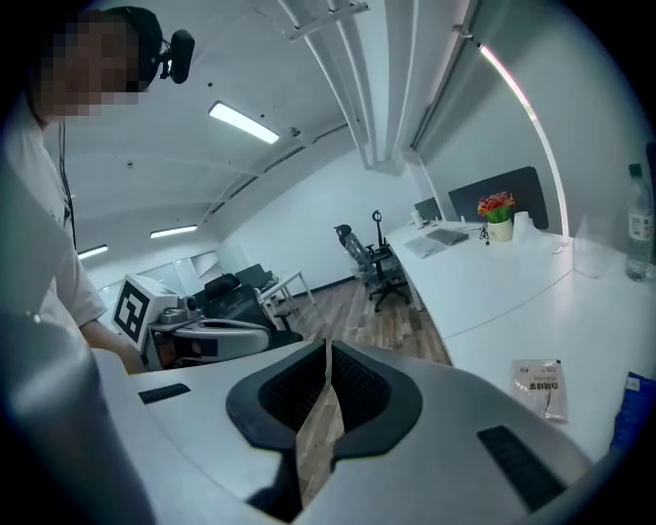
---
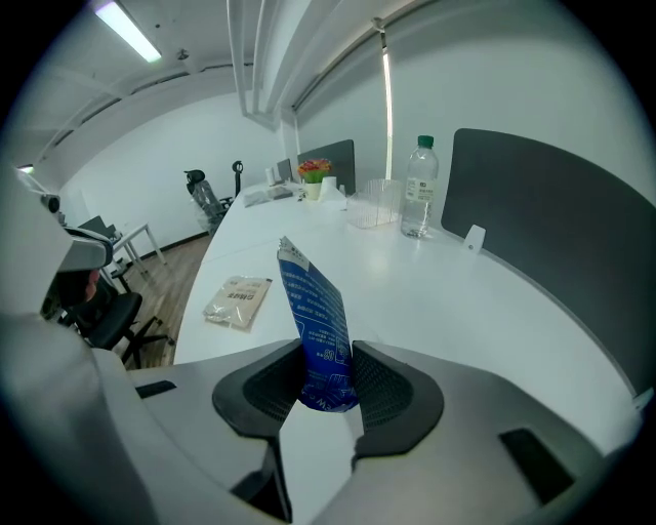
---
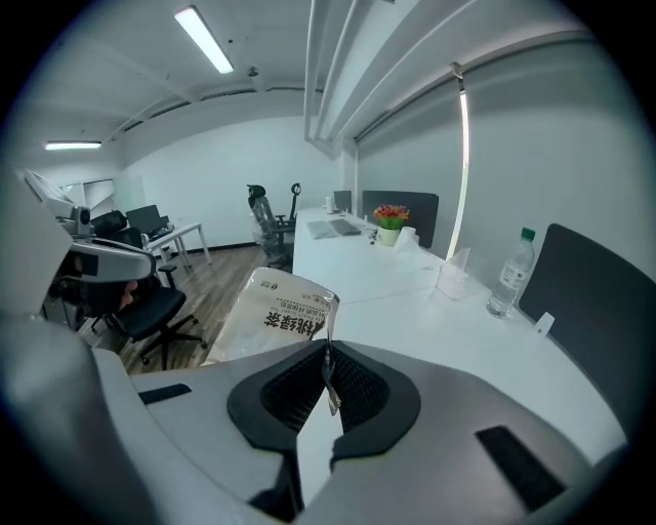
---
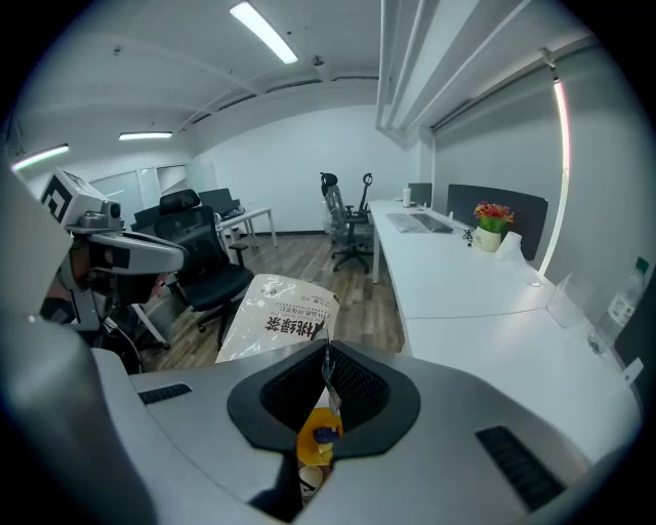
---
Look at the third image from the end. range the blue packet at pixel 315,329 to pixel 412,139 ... 87 cm
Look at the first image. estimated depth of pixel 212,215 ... 421 cm
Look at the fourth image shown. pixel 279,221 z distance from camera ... 336 cm
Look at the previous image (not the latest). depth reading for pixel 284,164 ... 253 cm
